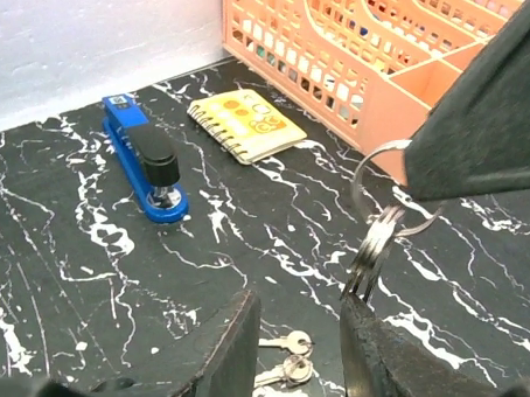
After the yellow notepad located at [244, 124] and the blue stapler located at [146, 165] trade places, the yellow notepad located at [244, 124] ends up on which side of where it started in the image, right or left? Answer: Left
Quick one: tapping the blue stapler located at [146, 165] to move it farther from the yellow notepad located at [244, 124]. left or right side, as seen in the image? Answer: Right
